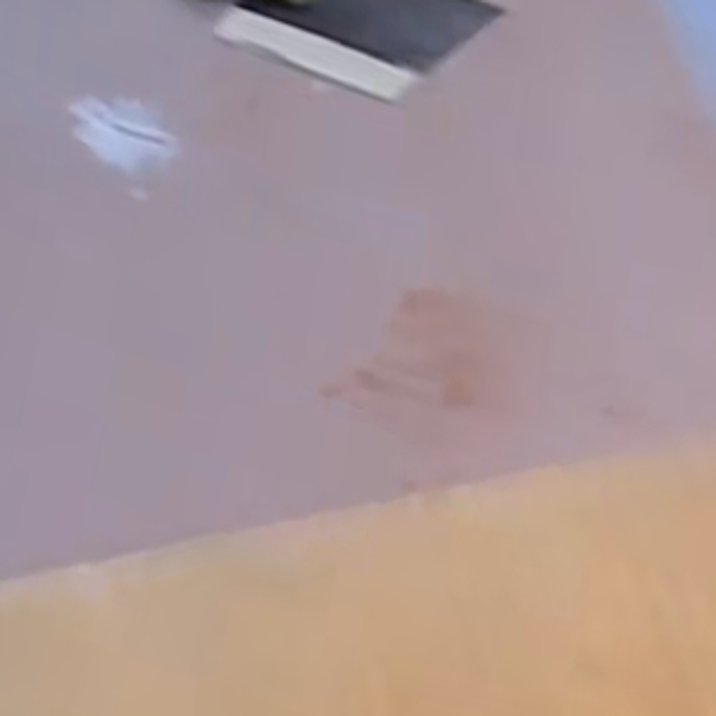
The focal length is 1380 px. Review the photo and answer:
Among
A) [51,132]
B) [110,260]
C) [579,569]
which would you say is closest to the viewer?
[579,569]

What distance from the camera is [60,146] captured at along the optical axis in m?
0.77

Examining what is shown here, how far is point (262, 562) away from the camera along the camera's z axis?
0.57 metres

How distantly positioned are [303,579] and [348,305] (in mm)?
163

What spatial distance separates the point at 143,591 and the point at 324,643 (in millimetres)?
80

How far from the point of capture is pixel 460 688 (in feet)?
1.74

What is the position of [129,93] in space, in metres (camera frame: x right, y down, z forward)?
(-0.124, -0.143, 0.805)

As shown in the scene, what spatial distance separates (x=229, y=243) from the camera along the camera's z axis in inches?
27.68

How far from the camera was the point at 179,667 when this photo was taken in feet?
1.79

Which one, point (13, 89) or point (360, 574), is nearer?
point (360, 574)

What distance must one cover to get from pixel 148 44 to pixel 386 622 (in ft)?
1.35

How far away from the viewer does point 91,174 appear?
75.3 centimetres

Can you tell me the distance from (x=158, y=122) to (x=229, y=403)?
207mm

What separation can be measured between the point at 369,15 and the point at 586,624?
420 mm

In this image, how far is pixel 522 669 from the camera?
1.750 feet

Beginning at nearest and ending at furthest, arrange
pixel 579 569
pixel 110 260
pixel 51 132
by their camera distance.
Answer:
1. pixel 579 569
2. pixel 110 260
3. pixel 51 132

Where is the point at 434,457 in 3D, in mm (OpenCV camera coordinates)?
(35, 46, 633)

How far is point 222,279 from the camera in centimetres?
68.7

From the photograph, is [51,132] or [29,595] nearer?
[29,595]

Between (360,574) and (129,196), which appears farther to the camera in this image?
(129,196)

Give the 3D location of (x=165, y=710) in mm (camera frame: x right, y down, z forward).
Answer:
(-75, 137, 534)

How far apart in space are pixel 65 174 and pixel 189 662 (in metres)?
0.31

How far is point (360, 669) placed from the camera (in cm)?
53.5
